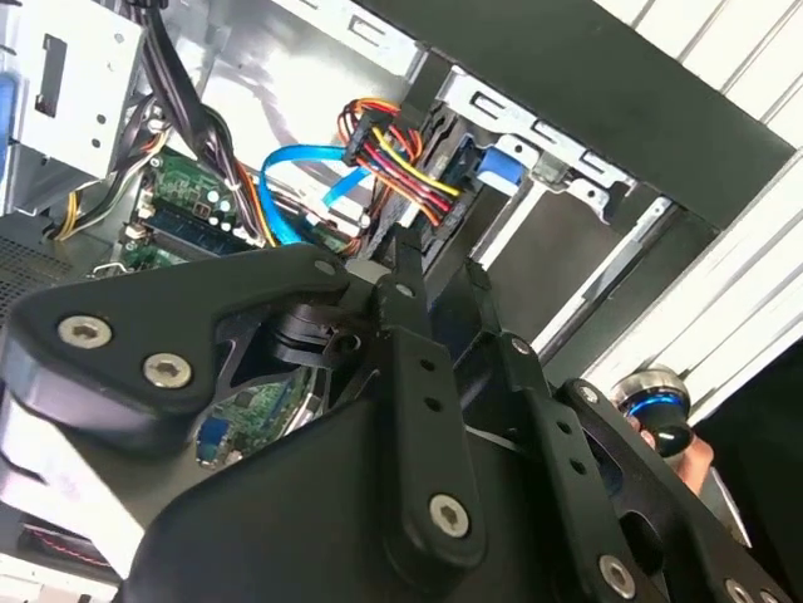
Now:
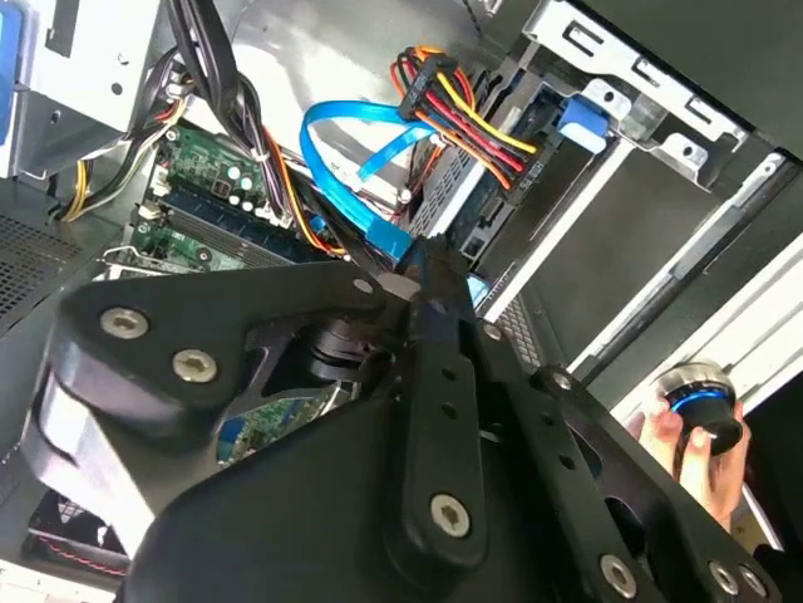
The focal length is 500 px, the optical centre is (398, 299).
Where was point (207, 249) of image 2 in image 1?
hidden
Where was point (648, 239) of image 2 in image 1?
[578, 262]
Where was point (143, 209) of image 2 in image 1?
[130, 229]
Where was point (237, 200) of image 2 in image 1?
[217, 221]
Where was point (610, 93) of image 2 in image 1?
[519, 146]
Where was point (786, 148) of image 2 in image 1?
[667, 195]
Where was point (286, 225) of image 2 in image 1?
[261, 245]
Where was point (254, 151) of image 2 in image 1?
[227, 181]
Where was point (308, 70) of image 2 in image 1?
[280, 105]
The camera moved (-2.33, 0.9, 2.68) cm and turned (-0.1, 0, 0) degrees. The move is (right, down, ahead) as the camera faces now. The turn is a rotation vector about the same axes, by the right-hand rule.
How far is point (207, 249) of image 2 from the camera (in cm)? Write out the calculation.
In image 1: hidden, so can't triangulate
Estimated depth ≈ 35.3 cm
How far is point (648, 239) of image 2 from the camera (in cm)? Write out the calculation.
In image 1: (578, 262)
Lens distortion: small
With the camera's turn undone = (578, 262) rotated by (0.1, 0, 0) degrees = (578, 261)
Disparity in x = 578 − 648 = -70 px
Pixels from centre = 578 − 398 = 180 px
Depth = (focal length × move right − pixels from centre × move ahead) ÷ disparity = (500 × (-2.33) − 180 × 2.68) ÷ (-70) = (-1165 − 482.4) ÷ (-70) = -1647.4 ÷ (-70) = 23.5 cm
